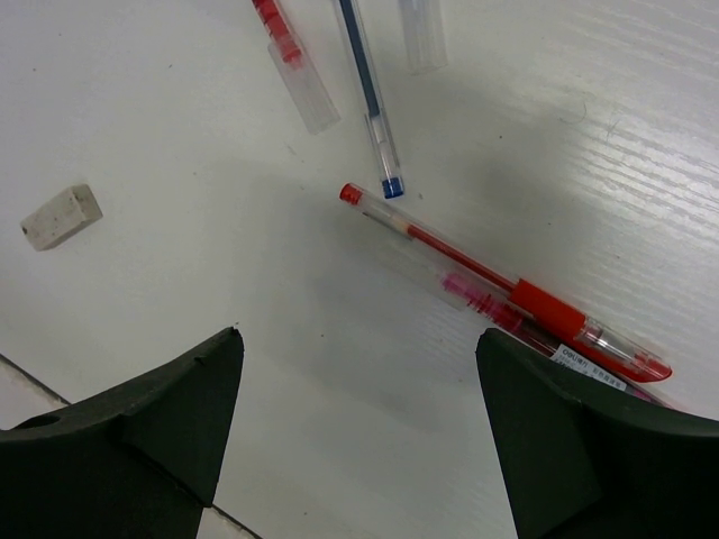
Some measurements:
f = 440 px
Q1. If you edit the photo so the red pen near <506, 286> and the blue pen near <371, 101> trade places, would the blue pen near <371, 101> then be on the left or right of the red pen near <506, 286>?
A1. right

Q2. A person faces the camera. To push the red pen near <506, 286> toward the blue pen near <371, 101>, which way should they slide it, their right or left?
A2. right

Q3. Suppose the image is a map with north at the bottom. Is the blue pen near <371, 101> north of the red pen near <506, 286>?
A3. no

